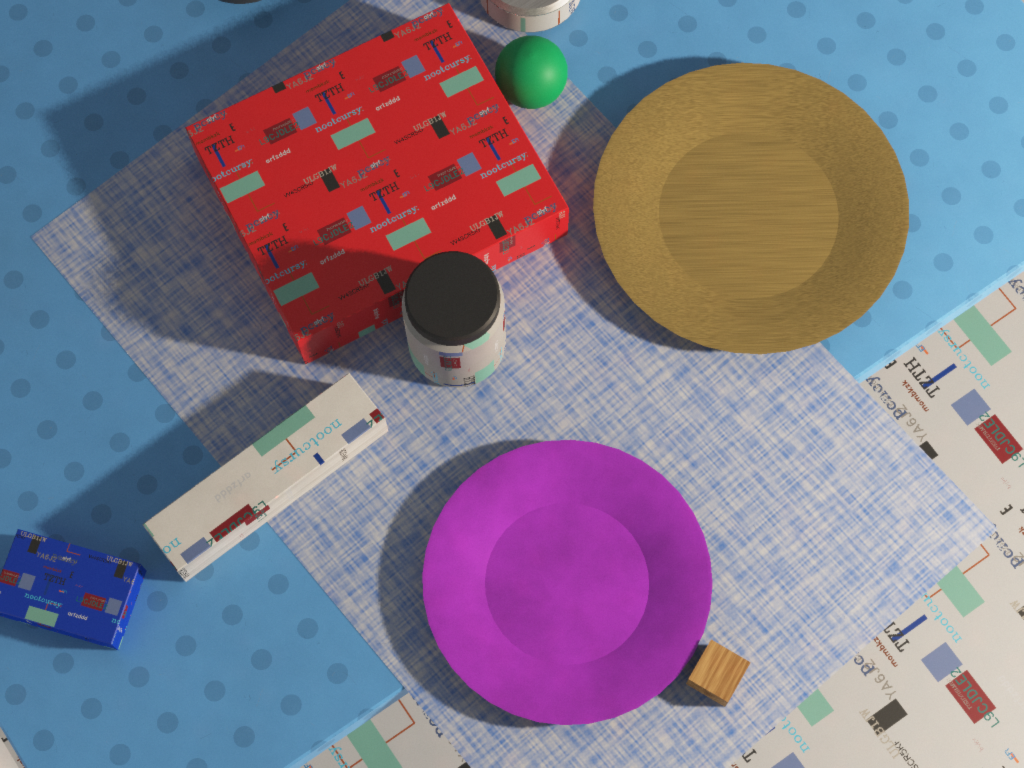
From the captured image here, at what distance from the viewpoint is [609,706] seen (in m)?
1.33

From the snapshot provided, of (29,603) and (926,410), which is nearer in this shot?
(29,603)

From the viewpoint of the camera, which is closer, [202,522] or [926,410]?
[202,522]

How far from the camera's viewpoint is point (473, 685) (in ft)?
4.39

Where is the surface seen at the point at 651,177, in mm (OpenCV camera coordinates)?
(108, -160, 1467)

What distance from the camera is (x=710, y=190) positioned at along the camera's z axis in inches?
57.78

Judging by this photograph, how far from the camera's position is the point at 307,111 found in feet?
4.72

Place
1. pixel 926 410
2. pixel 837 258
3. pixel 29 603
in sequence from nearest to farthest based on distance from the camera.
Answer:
pixel 29 603
pixel 837 258
pixel 926 410

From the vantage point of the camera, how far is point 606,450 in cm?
139.1

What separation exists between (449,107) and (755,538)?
397 millimetres

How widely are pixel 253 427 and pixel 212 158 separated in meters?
0.20

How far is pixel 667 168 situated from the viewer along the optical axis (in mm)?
1472

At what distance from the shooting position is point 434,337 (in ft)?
4.35

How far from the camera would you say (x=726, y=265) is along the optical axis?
144.8 centimetres

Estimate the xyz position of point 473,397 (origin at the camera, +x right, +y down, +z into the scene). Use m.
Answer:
(-0.029, 0.010, 1.422)

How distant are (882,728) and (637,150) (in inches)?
32.13

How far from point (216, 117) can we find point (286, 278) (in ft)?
0.47

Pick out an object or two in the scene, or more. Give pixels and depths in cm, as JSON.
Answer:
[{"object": "plate", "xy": [567, 582], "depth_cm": 137.4}]
